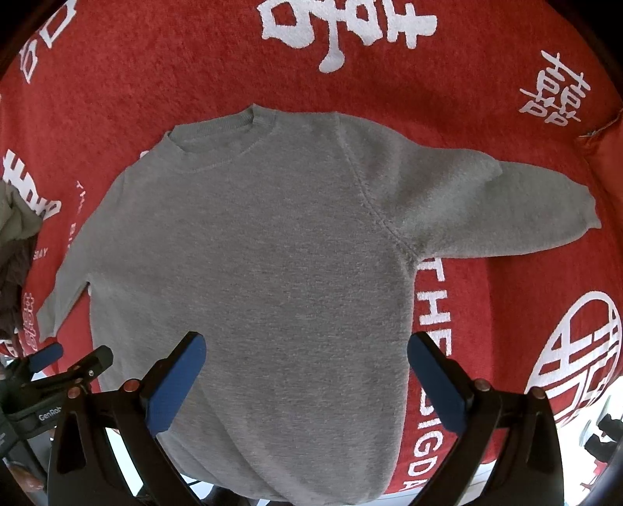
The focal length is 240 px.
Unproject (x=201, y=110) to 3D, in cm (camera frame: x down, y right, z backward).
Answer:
(-20.3, -13.7, -24.3)

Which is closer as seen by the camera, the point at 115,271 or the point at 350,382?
the point at 350,382

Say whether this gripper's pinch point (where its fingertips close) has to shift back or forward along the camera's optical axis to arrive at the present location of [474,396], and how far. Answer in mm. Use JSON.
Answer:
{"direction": "back", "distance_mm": 73}

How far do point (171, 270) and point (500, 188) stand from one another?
38.1 centimetres

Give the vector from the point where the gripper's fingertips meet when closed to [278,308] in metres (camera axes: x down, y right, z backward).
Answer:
(0.001, -0.025, -0.074)

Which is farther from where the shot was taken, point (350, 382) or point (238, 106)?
point (238, 106)

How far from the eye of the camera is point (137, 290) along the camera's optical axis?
0.231 m

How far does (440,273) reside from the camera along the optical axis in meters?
0.201

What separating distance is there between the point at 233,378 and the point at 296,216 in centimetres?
16.3

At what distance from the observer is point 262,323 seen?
0.202m

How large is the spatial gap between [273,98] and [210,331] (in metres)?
0.272

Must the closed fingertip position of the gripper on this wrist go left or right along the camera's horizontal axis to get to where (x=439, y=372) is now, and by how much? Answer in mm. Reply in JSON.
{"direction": "right", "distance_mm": 49}

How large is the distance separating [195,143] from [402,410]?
39.0 centimetres

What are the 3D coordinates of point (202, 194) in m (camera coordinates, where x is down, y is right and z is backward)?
(-0.081, -0.119, -0.248)

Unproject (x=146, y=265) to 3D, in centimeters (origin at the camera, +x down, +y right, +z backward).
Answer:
(0.0, -18.8, -23.7)

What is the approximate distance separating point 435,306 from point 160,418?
0.217 m

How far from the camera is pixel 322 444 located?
174mm

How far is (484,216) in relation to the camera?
19.6 cm

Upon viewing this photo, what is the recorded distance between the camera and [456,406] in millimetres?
59

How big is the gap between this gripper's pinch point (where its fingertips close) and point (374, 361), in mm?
88

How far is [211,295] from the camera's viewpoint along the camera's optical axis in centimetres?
21.5

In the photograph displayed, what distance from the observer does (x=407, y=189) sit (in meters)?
0.208

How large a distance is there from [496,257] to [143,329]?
0.410 meters

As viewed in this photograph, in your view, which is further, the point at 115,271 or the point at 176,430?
the point at 115,271

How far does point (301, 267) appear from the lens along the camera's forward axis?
20.9 centimetres
